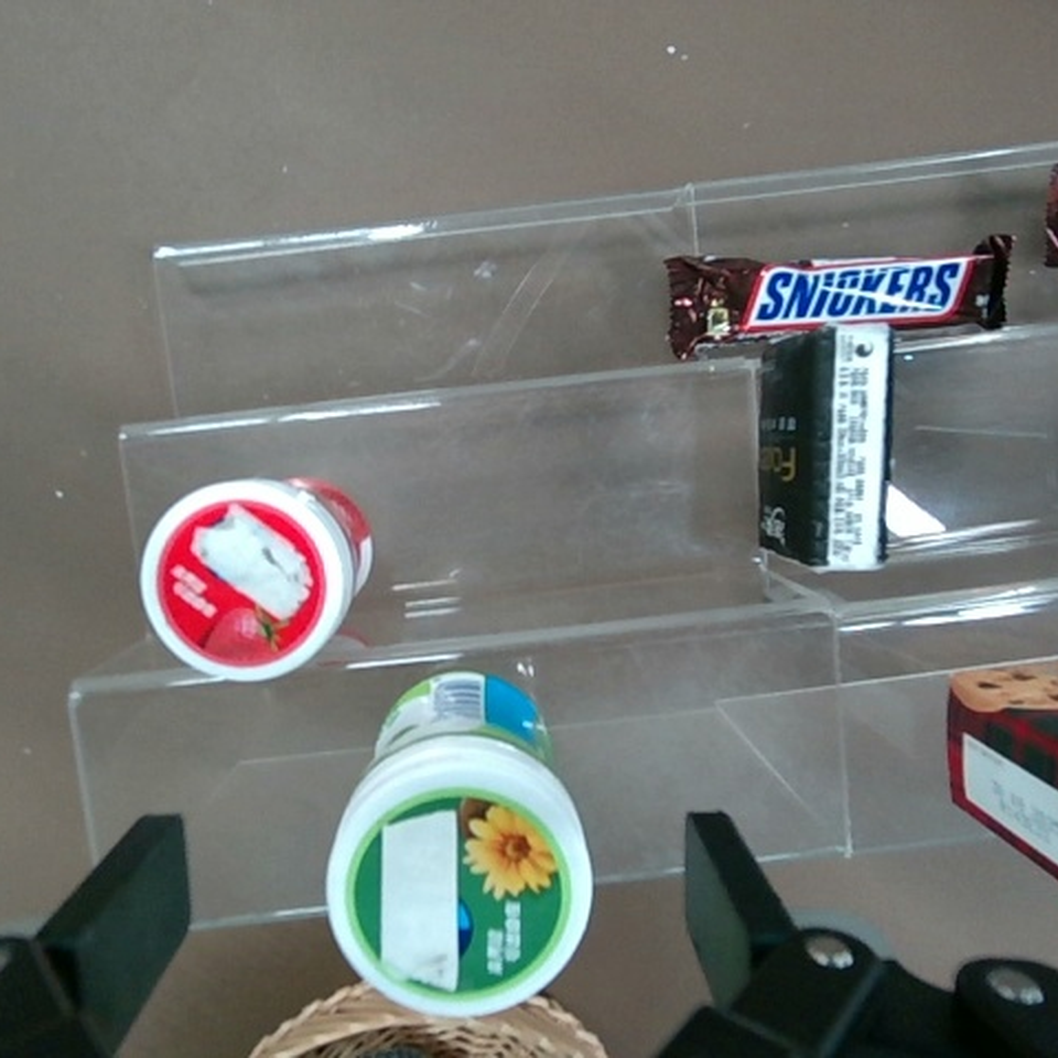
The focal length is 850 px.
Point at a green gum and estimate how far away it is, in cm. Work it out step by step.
Pixel: (459, 878)
Edge pixels: (350, 801), (591, 897)
Size in the image = sqrt((591 - 350)^2 + (897 - 801)^2) = 259 px
Real size: about 5.3 cm
Depth = focal length * real size / size in the image = 850 * 5.3 / 259 = 17.4 cm
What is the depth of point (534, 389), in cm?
30.9
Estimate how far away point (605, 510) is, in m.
0.318
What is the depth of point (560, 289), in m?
0.391
